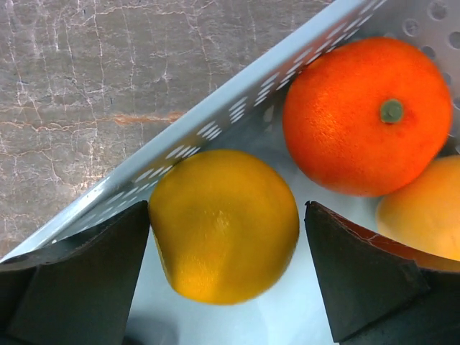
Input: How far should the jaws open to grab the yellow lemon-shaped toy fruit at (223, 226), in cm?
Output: 6.7 centimeters wide.
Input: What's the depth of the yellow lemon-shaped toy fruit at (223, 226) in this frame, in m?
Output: It's about 0.116 meters away.
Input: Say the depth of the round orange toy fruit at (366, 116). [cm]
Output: Looks like 11.8 centimeters.
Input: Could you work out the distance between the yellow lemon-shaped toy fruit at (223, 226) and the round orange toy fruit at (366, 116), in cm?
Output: Straight line: 7.6 centimeters.
